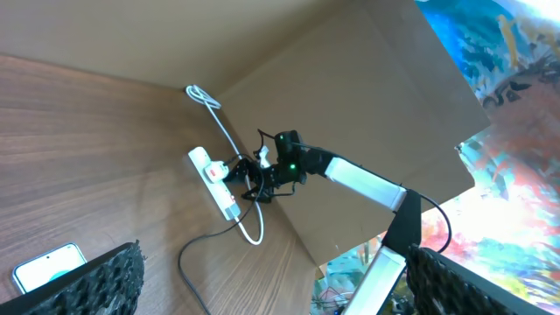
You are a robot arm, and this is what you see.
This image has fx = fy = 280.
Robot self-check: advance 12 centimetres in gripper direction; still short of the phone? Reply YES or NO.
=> YES.
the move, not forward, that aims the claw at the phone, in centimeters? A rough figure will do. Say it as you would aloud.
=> Left twenty-six centimetres, then down seventeen centimetres.
